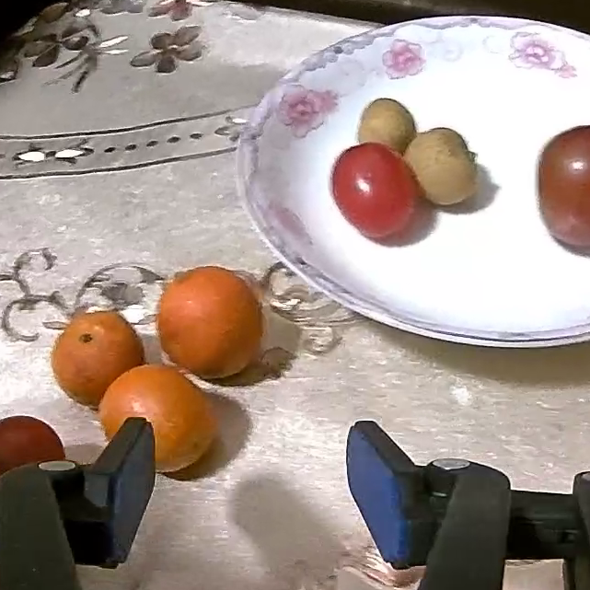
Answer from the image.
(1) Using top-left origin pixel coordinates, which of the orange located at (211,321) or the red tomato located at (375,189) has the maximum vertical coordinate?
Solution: the orange
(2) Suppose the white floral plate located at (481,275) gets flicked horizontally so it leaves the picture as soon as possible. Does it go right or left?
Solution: right
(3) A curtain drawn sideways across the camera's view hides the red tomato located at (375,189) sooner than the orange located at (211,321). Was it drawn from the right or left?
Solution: right
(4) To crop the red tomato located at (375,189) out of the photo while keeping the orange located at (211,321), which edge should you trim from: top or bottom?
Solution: top
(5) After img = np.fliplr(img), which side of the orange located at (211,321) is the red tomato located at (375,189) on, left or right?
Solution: left
